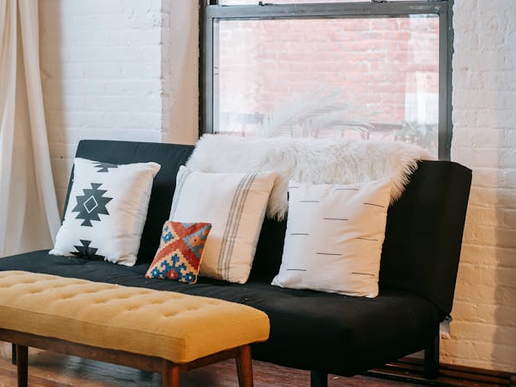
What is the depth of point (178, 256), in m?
4.137
